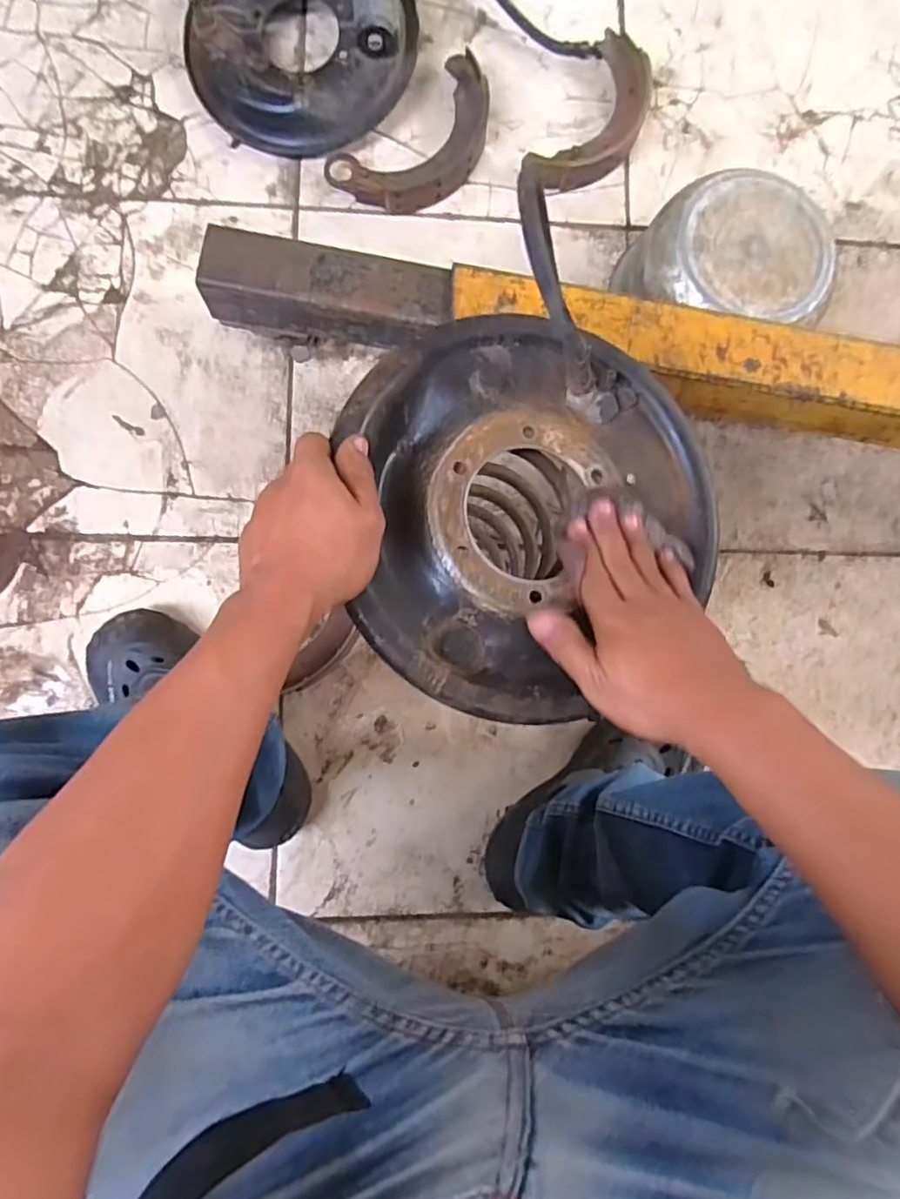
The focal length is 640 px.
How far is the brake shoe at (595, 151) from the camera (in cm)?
78.4
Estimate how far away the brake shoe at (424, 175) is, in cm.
76.6
